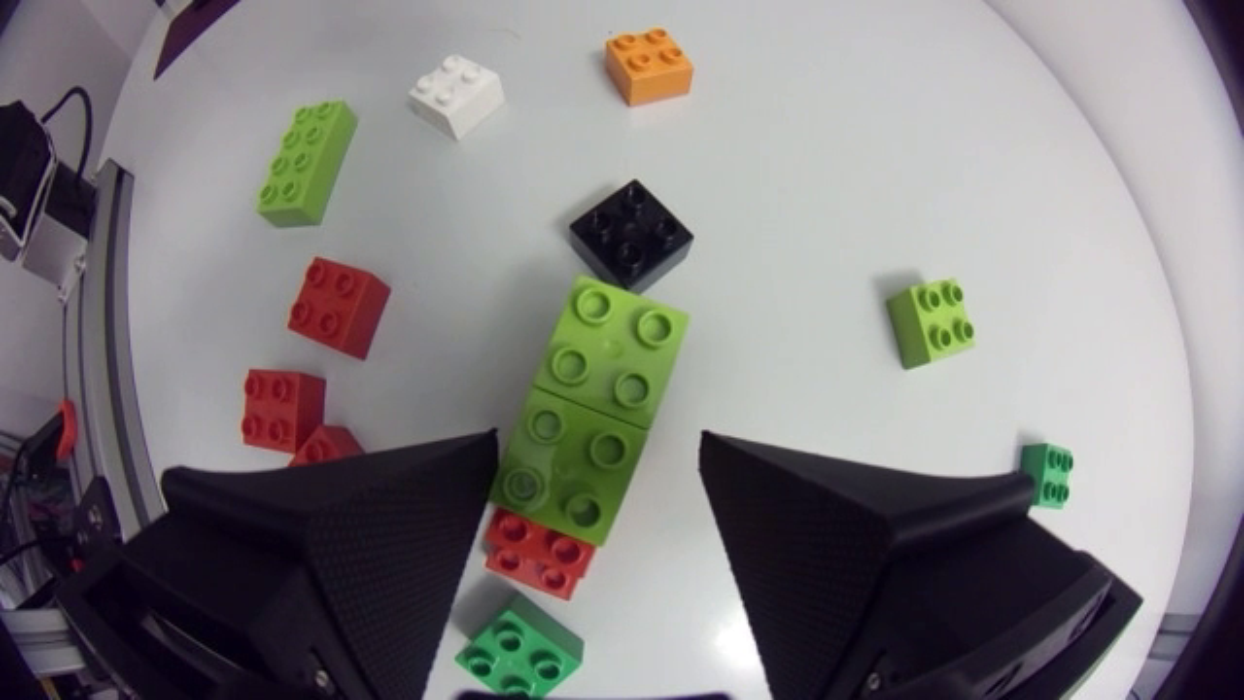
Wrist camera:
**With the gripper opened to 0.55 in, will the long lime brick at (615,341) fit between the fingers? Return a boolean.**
false

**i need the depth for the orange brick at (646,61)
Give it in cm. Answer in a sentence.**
The range from the camera to the orange brick at (646,61) is 17.0 cm.

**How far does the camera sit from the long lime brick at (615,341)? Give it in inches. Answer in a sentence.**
Seen from the camera, the long lime brick at (615,341) lies at a depth of 4.3 in.

